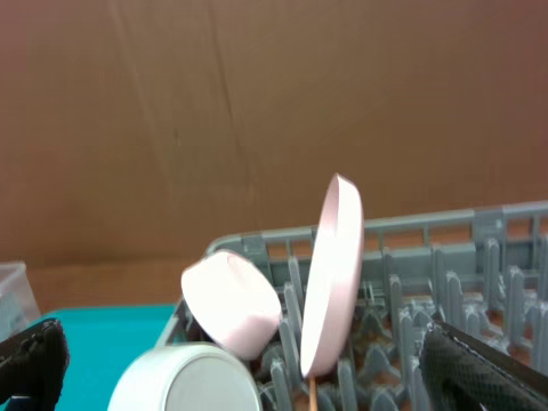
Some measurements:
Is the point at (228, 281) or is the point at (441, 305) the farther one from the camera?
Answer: The point at (441, 305).
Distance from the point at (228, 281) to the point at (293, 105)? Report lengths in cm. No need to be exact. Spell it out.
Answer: Thirty-one centimetres.
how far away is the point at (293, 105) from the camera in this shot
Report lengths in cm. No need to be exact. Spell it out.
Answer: Fifty-six centimetres.
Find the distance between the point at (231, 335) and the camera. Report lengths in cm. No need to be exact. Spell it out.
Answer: Thirty-four centimetres.
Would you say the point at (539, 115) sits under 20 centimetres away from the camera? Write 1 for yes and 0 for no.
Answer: 0
